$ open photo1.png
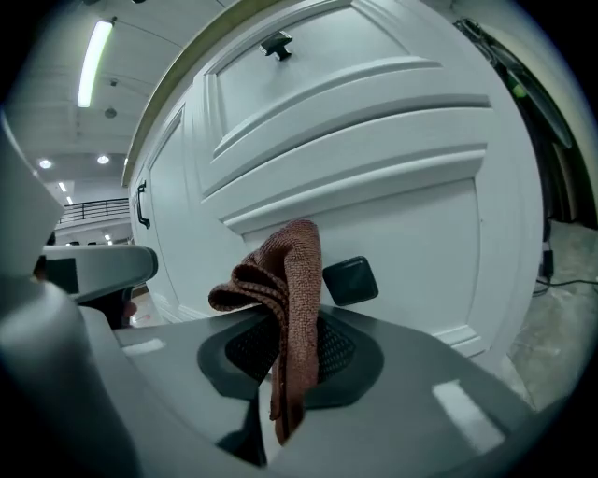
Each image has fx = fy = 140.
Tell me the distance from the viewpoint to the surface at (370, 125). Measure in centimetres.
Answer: Roughly 6.9cm.
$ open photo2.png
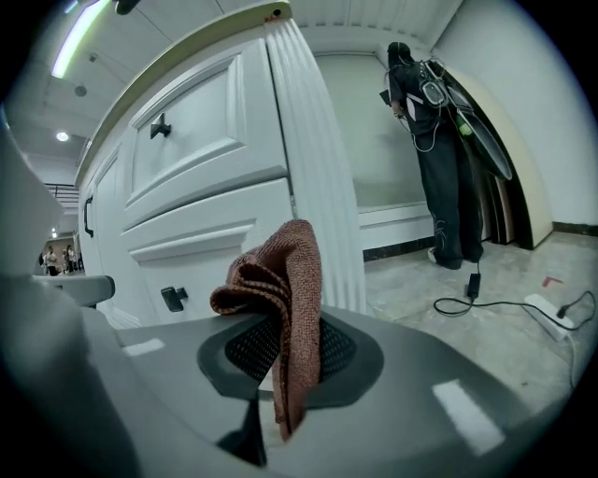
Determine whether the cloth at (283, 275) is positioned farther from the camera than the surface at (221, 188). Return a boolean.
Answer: False
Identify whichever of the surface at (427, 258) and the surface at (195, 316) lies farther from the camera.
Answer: The surface at (427, 258).
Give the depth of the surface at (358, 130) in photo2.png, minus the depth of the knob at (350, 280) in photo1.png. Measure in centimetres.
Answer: 102.1cm.
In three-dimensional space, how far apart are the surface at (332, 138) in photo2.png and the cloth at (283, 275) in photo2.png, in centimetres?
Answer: Roughly 10.9cm.
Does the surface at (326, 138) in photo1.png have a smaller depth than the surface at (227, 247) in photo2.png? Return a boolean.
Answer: True
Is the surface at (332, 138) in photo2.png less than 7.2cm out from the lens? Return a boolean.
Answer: False
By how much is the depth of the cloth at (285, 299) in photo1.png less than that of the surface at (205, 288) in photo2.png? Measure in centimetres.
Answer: 4.4cm.
